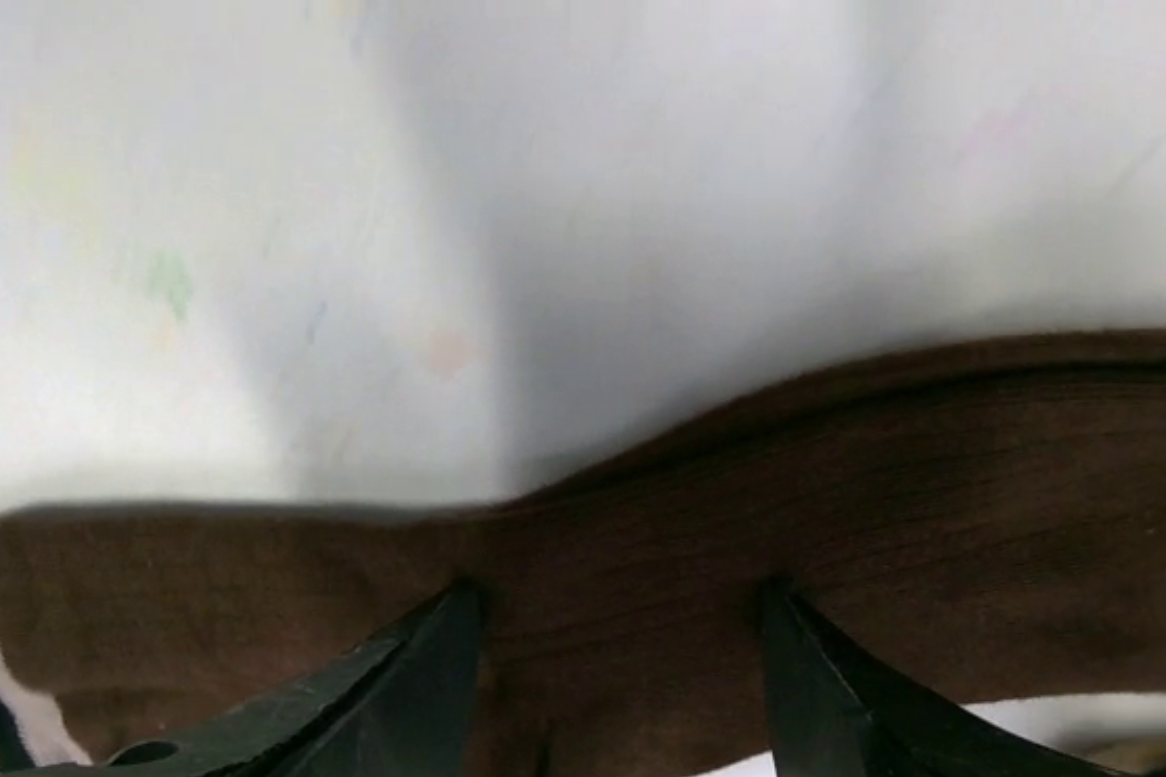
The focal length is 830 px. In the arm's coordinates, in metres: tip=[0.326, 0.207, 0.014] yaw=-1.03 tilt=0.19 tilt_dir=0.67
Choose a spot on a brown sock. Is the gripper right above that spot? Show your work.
Brown sock: pixel (1041, 514)
Going straight down, the gripper lands at: (617, 600)
Offset right in the image ≈ 0.068 m
Offset up in the image ≈ 0.024 m
Image right, in the arm's axes = (cos(yaw), sin(yaw)) = (cos(-1.03), sin(-1.03)) = (0.515, -0.857)
Image up, in the arm's axes = (-sin(yaw), cos(yaw)) = (0.857, 0.515)
Move = offset right × image right + offset up × image up = 0.068 × (0.515, -0.857) + 0.024 × (0.857, 0.515) = (0.056, -0.046) m
Target = tip + move = (0.326, 0.207) + (0.056, -0.046) = (0.382, 0.161) m
Distance to move = √(0.056² + (-0.046)²) = 0.072 m
Lined up (within 0.02 m)? 0.072 ≥ 0.02, so no
